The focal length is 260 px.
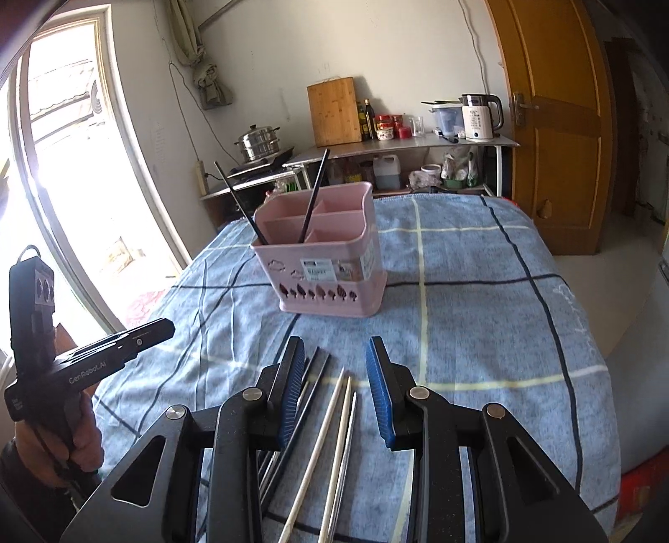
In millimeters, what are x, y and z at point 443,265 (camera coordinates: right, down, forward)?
(163, -22, 355)

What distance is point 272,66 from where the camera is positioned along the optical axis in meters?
1.253

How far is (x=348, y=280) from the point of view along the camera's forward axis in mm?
296

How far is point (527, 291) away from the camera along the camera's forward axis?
0.270 metres

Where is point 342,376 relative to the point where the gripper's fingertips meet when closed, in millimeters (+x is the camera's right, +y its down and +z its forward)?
(9, 65, 130)

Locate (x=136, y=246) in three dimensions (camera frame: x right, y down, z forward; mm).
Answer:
(-2899, -508, 2960)

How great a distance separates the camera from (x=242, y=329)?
1.163 feet

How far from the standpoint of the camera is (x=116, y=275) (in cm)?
294.4

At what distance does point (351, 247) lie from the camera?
26.4 centimetres

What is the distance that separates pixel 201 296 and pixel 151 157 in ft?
4.122

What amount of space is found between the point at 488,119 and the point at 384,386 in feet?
4.221

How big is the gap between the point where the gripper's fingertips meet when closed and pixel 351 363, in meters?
0.153

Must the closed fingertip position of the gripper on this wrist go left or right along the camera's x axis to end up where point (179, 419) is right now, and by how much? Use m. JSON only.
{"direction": "left", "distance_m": 0.049}

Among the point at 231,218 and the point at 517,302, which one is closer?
the point at 517,302

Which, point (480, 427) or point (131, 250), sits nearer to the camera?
point (480, 427)

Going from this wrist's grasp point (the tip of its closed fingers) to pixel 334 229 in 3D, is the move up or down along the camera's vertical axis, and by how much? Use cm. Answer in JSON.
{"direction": "up", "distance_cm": 9.8}

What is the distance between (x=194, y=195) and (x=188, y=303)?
51.11 inches

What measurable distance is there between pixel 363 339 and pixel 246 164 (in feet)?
4.710

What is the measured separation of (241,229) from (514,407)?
700 millimetres

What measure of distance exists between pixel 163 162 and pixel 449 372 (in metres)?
1.664

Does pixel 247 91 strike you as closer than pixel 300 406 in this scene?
No

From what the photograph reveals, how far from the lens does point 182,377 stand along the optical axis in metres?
0.302

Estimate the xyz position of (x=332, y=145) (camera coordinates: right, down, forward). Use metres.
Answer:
(-0.004, -0.865, 1.483)

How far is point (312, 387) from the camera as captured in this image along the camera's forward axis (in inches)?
10.14

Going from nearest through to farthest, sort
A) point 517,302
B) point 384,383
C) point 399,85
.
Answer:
1. point 384,383
2. point 517,302
3. point 399,85

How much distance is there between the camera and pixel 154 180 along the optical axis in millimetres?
1137

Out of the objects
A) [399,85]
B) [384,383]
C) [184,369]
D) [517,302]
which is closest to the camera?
[384,383]
